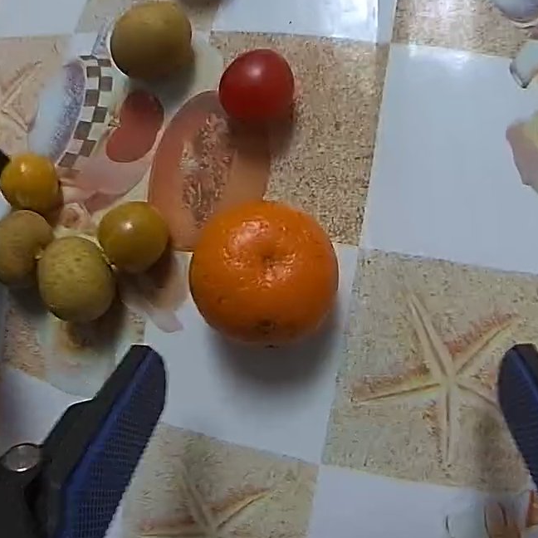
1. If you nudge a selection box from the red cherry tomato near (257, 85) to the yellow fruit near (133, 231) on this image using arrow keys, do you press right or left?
Left.
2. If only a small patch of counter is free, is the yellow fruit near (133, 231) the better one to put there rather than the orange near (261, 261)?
Yes.
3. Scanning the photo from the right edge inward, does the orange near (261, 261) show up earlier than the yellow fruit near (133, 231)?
Yes.
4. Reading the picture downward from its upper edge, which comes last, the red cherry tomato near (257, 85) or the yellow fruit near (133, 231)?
The yellow fruit.
